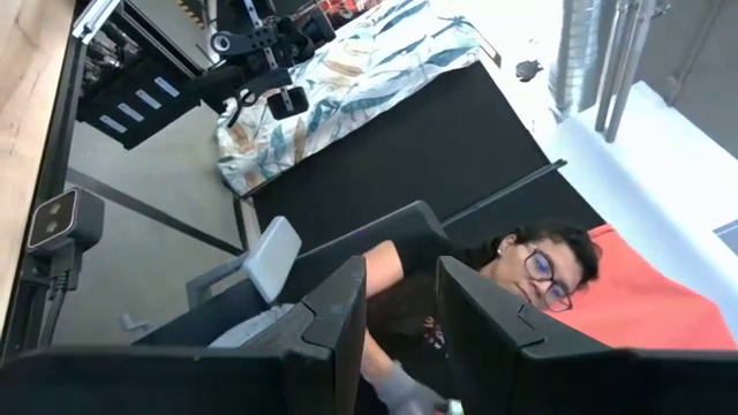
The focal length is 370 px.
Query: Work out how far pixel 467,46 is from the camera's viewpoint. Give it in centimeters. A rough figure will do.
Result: 194 cm
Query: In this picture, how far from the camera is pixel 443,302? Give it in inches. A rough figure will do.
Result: 4 in
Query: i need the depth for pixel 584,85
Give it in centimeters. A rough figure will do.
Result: 261 cm
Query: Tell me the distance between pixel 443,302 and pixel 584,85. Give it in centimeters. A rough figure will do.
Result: 305 cm
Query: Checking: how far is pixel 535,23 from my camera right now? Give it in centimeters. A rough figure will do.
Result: 251 cm
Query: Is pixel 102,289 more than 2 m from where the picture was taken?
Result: no
